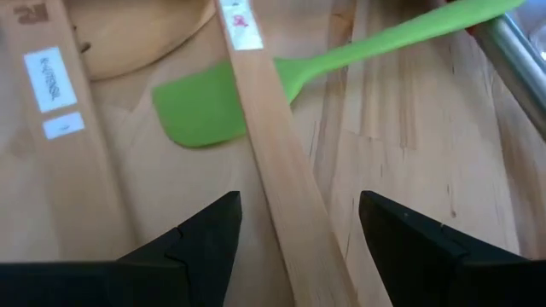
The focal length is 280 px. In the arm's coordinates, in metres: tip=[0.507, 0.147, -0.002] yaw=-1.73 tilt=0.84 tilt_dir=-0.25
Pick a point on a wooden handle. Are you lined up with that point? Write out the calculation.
Wooden handle: pixel (273, 162)
Where the gripper would land if it went straight down: (305, 200)
Gap right in the image ≈ -0.013 m
Gap up in the image ≈ 0.013 m
Image right, in the arm's axes = (cos(yaw), sin(yaw)) = (cos(-1.73), sin(-1.73)) = (-0.159, -0.987)
Image up, in the arm's axes = (-sin(yaw), cos(yaw)) = (0.987, -0.159)
Move = gap right × image right + gap up × image up = -0.013 × (-0.159, -0.987) + 0.013 × (0.987, -0.159) = (0.015, 0.011) m
Goal = tip + move = (0.507, 0.147) + (0.015, 0.011) = (0.522, 0.158) m
Length of the move = √(0.015² + 0.011²) = 0.019 m
Lined up (within 0.02 m)? 0.019 < 0.02, so yes
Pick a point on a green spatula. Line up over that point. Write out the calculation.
Green spatula: pixel (205, 111)
Where the gripper would land if it went straight down: (305, 200)
Gap right in the image ≈ -0.044 m
Gap up in the image ≈ 0.040 m
Image right, in the arm's axes = (cos(yaw), sin(yaw)) = (cos(-1.73), sin(-1.73)) = (-0.159, -0.987)
Image up, in the arm's axes = (-sin(yaw), cos(yaw)) = (0.987, -0.159)
Move = gap right × image right + gap up × image up = -0.044 × (-0.159, -0.987) + 0.040 × (0.987, -0.159) = (0.046, 0.037) m
Goal = tip + move = (0.507, 0.147) + (0.046, 0.037) = (0.553, 0.184) m
Length of the move = √(0.046² + 0.037²) = 0.059 m
Already lined up (within 0.02 m)? 0.059 ≥ 0.02, so no
